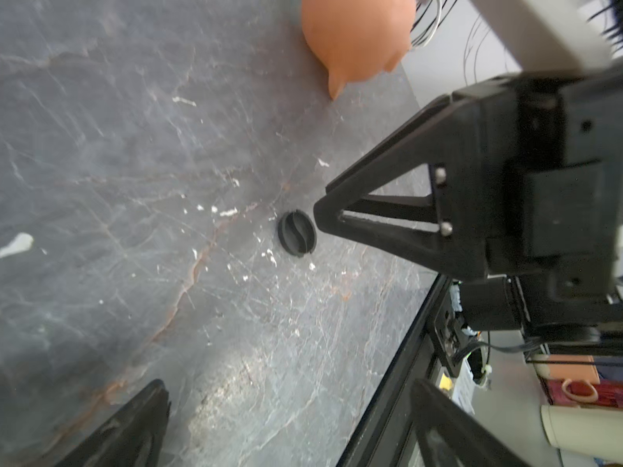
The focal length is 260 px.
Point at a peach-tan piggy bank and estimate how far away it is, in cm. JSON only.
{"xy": [356, 33], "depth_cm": 24.4}
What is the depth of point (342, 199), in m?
0.137
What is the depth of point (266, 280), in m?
0.177
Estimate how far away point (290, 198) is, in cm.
21.4
